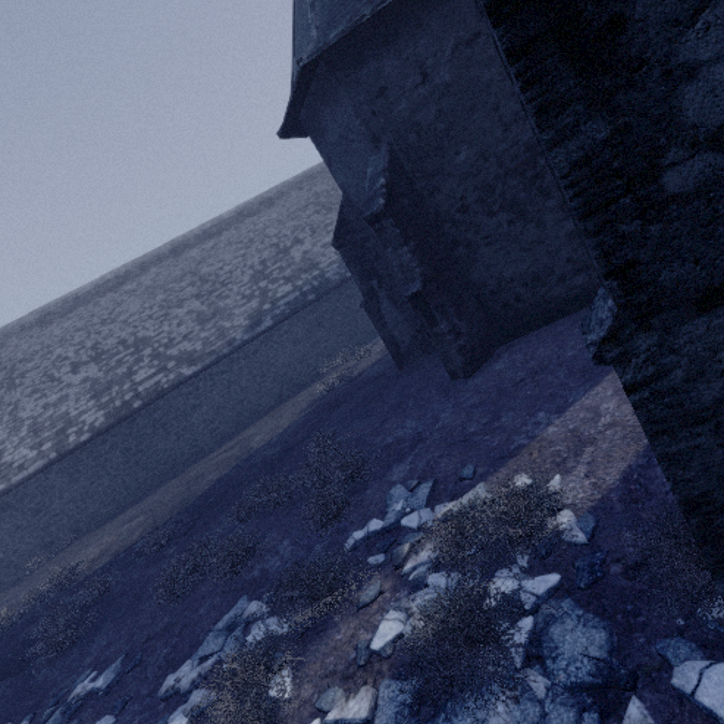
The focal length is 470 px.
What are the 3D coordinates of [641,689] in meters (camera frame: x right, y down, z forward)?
(1.90, 2.20, 3.27)

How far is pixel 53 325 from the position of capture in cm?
2241

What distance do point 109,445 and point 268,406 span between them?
5.91m

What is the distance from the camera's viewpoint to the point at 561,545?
4547mm

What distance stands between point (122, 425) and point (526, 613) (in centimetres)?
1766

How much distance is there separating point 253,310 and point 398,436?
503 inches

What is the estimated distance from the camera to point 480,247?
998 cm

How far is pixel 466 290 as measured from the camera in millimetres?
10369

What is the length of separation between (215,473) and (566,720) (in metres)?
13.3

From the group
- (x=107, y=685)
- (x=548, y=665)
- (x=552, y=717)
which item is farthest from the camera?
(x=107, y=685)

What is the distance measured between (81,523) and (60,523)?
25.5 inches

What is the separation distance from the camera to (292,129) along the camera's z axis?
1254 centimetres

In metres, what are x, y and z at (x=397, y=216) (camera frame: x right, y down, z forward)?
(0.75, -3.07, 9.57)

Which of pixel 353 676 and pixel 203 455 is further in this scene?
pixel 203 455

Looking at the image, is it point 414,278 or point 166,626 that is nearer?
point 166,626

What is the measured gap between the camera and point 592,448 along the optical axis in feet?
18.7

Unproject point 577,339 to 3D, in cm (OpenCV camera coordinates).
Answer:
(408, -45, 865)

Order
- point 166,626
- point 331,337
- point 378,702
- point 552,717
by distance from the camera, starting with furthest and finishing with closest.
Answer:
point 331,337
point 166,626
point 378,702
point 552,717

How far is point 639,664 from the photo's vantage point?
134 inches

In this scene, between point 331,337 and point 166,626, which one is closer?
point 166,626

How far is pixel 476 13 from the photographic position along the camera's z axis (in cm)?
830

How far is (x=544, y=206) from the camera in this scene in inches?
365

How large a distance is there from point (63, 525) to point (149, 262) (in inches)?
493
